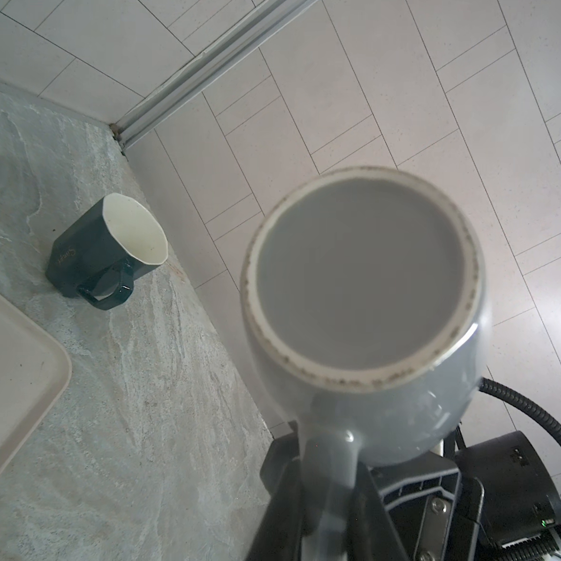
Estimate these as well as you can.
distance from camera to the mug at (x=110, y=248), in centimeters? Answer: 32.5 cm.
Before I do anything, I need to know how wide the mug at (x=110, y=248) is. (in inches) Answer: 3.2 in.
